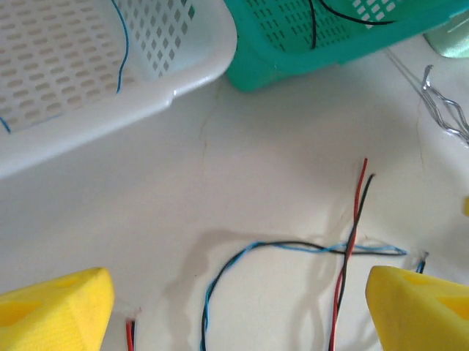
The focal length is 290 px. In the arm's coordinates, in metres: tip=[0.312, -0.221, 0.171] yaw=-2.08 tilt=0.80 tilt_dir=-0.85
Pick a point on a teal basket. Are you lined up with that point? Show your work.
Teal basket: pixel (274, 28)
Going straight down, the gripper lands at: (179, 270)
Error right in the picture ~ 0.090 m
Error up in the picture ~ 0.254 m
Picture right, in the arm's axes = (cos(yaw), sin(yaw)) = (cos(-2.08), sin(-2.08)) = (-0.487, -0.873)
Picture up, in the arm's axes = (-sin(yaw), cos(yaw)) = (0.873, -0.487)
Move = error right * picture right + error up * picture up = 0.090 * (-0.487, -0.873) + 0.254 * (0.873, -0.487) = (0.178, -0.202) m
Goal = tip + move = (0.312, -0.221) + (0.178, -0.202) = (0.490, -0.423) m
Length of the move = sqrt(0.178**2 + (-0.202)**2) = 0.269 m
Lined up (within 0.02 m)? 0.269 >= 0.02, so no
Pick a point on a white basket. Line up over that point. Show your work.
White basket: pixel (62, 47)
Going straight down, the gripper lands at: (179, 270)
Error right in the picture ~ -0.108 m
Error up in the picture ~ 0.179 m
Picture right, in the arm's axes = (cos(yaw), sin(yaw)) = (cos(-2.08), sin(-2.08)) = (-0.487, -0.873)
Picture up, in the arm's axes = (-sin(yaw), cos(yaw)) = (0.873, -0.487)
Move = error right * picture right + error up * picture up = -0.108 * (-0.487, -0.873) + 0.179 * (0.873, -0.487) = (0.209, 0.007) m
Goal = tip + move = (0.312, -0.221) + (0.209, 0.007) = (0.521, -0.214) m
Length of the move = sqrt(0.209**2 + 0.007**2) = 0.209 m
Lined up already (within 0.02 m)? 0.209 >= 0.02, so no
